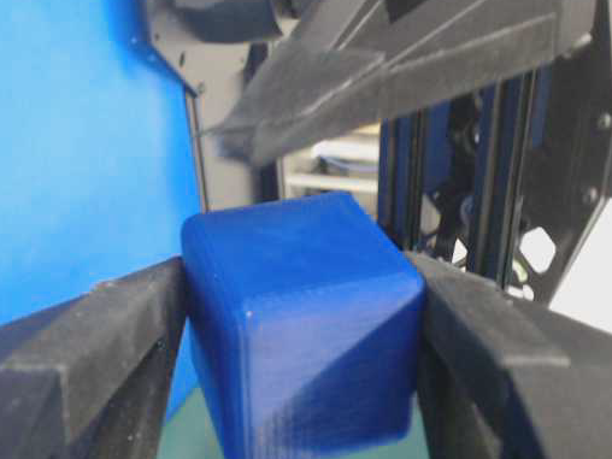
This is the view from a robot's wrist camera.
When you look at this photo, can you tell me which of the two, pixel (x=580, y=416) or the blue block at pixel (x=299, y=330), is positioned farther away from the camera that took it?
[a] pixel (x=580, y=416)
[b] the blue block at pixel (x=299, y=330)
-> b
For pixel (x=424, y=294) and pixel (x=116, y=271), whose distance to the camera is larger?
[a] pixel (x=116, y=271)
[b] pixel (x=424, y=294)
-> a
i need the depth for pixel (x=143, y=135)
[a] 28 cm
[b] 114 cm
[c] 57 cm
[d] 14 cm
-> c
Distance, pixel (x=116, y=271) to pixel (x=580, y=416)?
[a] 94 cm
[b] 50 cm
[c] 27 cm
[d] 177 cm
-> b
